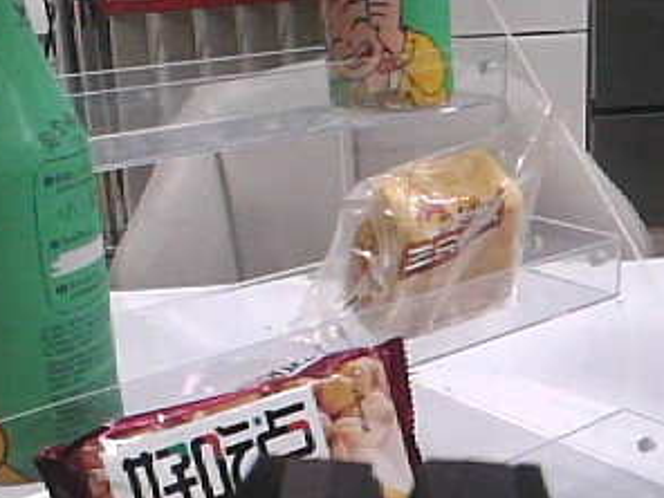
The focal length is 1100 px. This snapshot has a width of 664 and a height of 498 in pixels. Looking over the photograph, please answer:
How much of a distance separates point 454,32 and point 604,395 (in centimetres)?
24.7

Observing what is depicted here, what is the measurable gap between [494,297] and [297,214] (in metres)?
0.590

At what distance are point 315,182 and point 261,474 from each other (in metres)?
0.970

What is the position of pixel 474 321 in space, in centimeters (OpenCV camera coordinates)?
(6.5, 3.3, 49.4)

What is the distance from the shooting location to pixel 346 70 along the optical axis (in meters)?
0.548

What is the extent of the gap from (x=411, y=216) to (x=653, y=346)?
14.11 inches

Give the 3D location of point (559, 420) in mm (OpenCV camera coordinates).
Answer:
(135, 102, 642)

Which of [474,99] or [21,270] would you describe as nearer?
[21,270]

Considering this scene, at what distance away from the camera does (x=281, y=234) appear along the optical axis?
107.8 centimetres

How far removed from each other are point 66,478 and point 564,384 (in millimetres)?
415

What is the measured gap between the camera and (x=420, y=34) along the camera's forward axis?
0.540 meters

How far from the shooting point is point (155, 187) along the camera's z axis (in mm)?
1023

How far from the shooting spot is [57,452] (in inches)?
13.95

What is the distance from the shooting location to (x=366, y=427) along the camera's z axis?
0.403 meters

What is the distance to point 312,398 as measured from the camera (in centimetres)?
39.1

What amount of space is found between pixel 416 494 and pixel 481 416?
0.560 metres

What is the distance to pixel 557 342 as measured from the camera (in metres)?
0.768

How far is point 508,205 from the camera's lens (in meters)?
0.473

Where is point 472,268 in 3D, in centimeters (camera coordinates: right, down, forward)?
(6.1, 0.8, 47.5)
